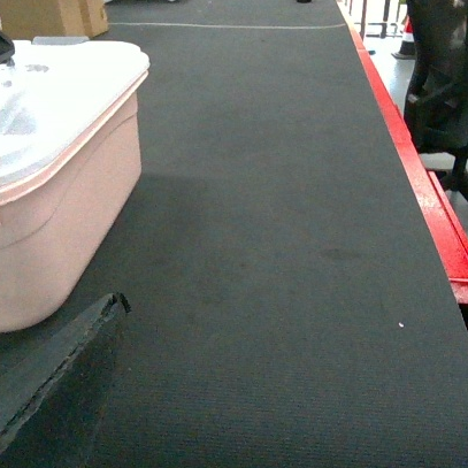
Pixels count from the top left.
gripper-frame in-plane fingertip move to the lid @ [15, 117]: 0.194 meters left, 0.042 meters down.
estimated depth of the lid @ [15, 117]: 0.331 meters.
